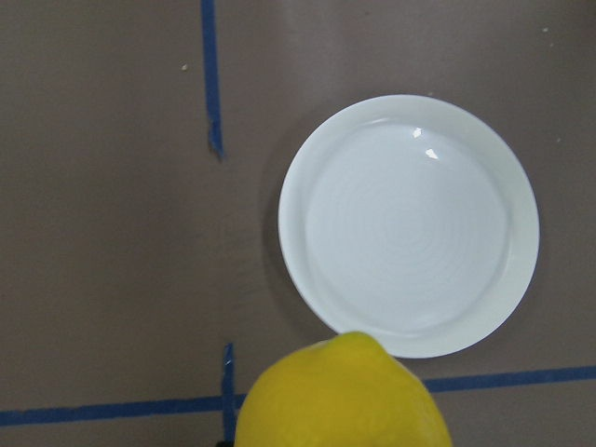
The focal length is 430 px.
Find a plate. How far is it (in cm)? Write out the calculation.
Position in the image: (411, 232)
Edges: (287, 174), (532, 274)
Apparent size = sqrt((532 - 287)**2 + (274 - 174)**2) = 265 px
Real size ~ 19.1 cm
Distance = focal length * real size / apparent size = 430 * 19.1 / 265 = 31.0 cm
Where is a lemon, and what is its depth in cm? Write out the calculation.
Position in the image: (352, 391)
Edges: (250, 389), (426, 389)
Apparent size = 426 - 250 = 176 px
Real size ~ 6.9 cm
Distance = focal length * real size / apparent size = 430 * 6.9 / 176 = 16.9 cm
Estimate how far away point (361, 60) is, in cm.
32.9
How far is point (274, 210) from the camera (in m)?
0.311
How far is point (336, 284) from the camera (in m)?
0.305
